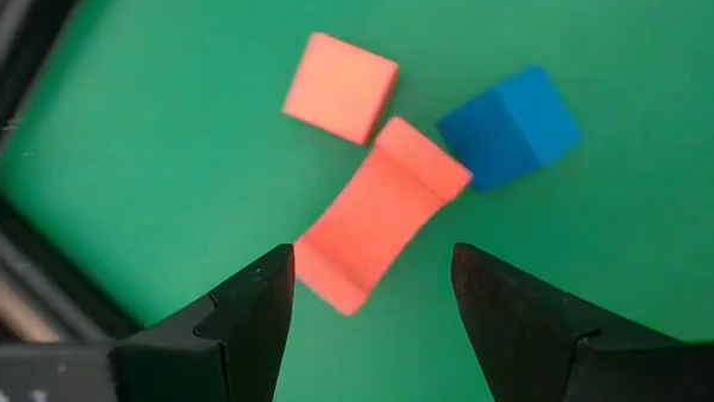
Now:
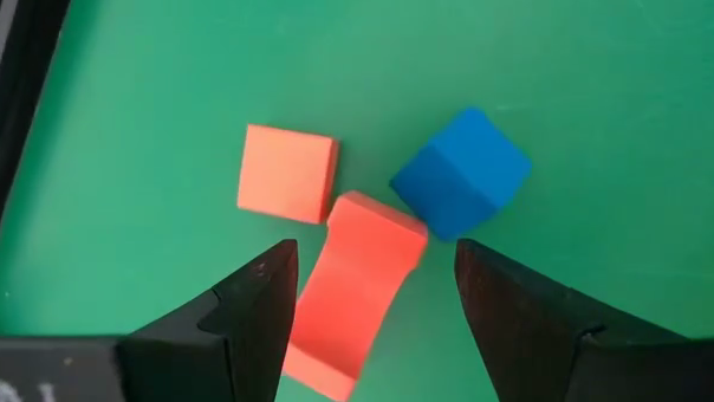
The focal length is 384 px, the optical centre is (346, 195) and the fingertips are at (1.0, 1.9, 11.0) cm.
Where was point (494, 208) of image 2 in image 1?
[539, 164]
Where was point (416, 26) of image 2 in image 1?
out of view
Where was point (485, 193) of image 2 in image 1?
[533, 147]
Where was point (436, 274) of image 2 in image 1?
[465, 217]
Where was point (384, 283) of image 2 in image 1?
[411, 217]
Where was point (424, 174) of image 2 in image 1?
[475, 121]
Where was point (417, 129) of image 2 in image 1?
[477, 74]
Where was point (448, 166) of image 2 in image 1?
[502, 114]
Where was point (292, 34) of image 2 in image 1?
out of view
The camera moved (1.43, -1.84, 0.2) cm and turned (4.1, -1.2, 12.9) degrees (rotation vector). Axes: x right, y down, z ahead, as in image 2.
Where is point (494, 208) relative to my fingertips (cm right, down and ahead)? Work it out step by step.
In image 1: (539, 164)
Lens distortion: small
Corrected for the turn = (539, 164) rotated by (-4.1, 1.2, -12.9) degrees = (539, 148)
Shift in y = 148 - 208 = -60 px
Pixels from centre = 148 - 195 = -47 px
Depth = (focal length × move down - pixels from centre × move ahead) / shift = (384 × (-1.84) - (-47) × 0.2) / (-60) = (-706.56 - (-9.4)) / (-60) = -697.16 / (-60) = 11.6 cm
Right of the camera = (x - centre x) × depth / focal length = (494 - 346) × 11.6 / 384 = 4.5 cm
Down from the camera = (y - centre y) × depth / focal length = (208 - 195) × 11.6 / 384 = 0.4 cm
From the fingertips = (right, down, depth) - fingertips = (4.5, 0.4, 11.6) - (1.0, 1.9, 11.0) = (3.5, -1.5, 0.6) cm
Between the fingers? maybe
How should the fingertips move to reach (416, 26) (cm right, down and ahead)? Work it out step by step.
In image 1: out of view, so can't triangulate
Depth by eye ≈ 12.7 cm
Right of the camera = (x - centre x) × depth / focal length = (416 - 346) × 12.7 / 384 = 2.3 cm
Down from the camera = (y - centre y) × depth / focal length = (26 - 195) × 12.7 / 384 = -5.6 cm
From the fingertips = (right, down, depth) - fingertips = (2.3, -5.6, 12.7) - (1.0, 1.9, 11.0) = (1.3, -7.5, 1.7) cm
Between the fingers? no
